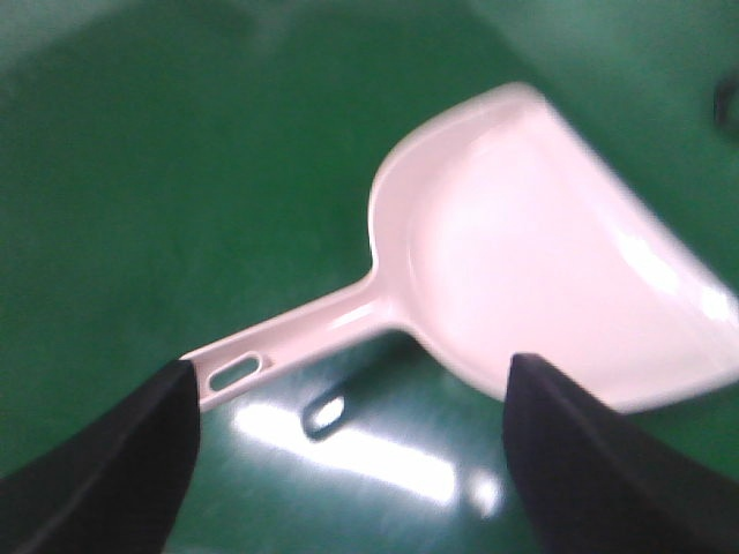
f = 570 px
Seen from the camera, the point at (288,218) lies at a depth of 41.3 centimetres.
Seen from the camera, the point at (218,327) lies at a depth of 39.5 centimetres.
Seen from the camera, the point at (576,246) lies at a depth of 34.5 centimetres.
